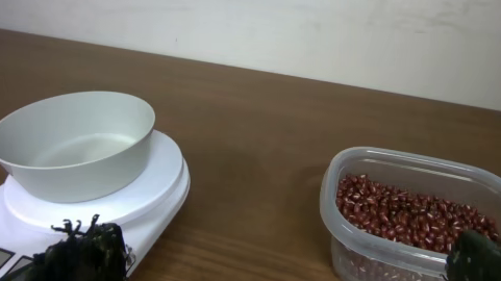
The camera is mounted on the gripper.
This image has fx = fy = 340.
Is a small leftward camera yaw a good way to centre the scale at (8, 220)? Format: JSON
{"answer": "yes"}

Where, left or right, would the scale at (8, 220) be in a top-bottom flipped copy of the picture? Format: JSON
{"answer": "left"}

